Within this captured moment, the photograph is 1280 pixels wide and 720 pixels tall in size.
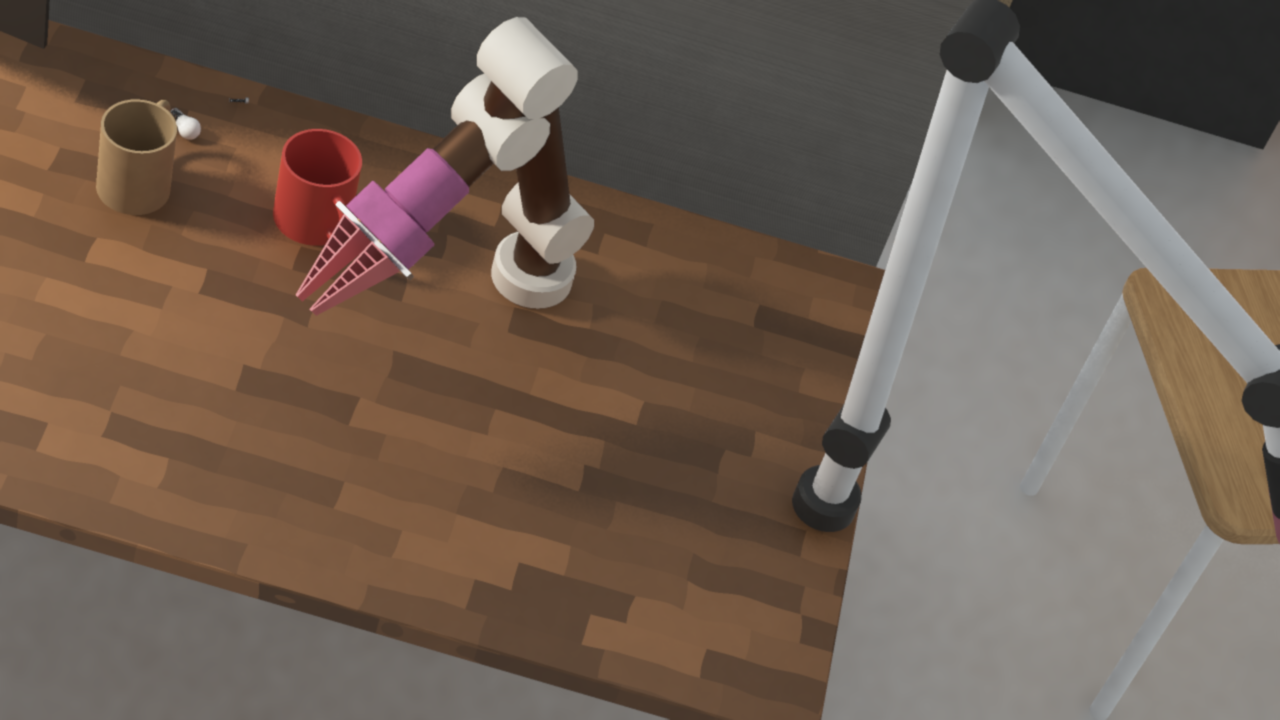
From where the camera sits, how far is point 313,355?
2737mm

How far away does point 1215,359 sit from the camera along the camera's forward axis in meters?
3.360

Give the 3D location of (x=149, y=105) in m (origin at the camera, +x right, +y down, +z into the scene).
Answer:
(-0.529, -0.275, 2.788)

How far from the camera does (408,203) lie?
8.427 feet

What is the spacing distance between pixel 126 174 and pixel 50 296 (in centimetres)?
15.7

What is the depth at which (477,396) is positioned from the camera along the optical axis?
2749 mm

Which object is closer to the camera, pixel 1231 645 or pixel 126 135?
pixel 126 135

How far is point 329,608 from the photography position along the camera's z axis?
254.8cm

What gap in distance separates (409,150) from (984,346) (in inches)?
49.97

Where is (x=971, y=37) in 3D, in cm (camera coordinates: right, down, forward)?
(28.6, -27.9, 223.2)

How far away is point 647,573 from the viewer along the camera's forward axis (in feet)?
8.684

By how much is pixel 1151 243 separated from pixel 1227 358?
0.134m

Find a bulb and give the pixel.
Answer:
(186,124)

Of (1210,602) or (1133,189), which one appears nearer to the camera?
(1133,189)

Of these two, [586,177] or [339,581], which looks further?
[586,177]

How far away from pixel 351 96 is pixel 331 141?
0.528 metres

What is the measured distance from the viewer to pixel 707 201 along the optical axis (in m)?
3.358

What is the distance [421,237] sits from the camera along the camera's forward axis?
2567mm
